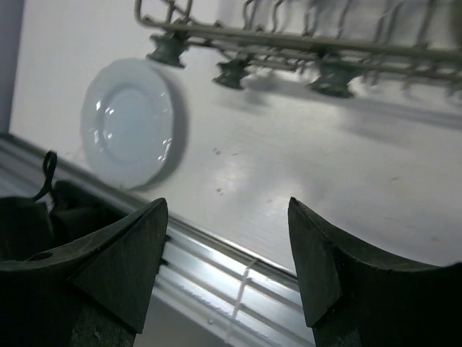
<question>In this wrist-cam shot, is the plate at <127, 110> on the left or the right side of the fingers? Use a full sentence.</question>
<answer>To line up with the plate at <127, 110>, the gripper must shift left.</answer>
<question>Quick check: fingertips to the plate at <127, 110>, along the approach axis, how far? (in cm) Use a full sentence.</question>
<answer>Looking down the gripper's axis, the fingertips are behind the plate at <127, 110> by 19.3 centimeters.</answer>
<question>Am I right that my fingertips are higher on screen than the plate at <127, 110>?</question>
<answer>No.</answer>
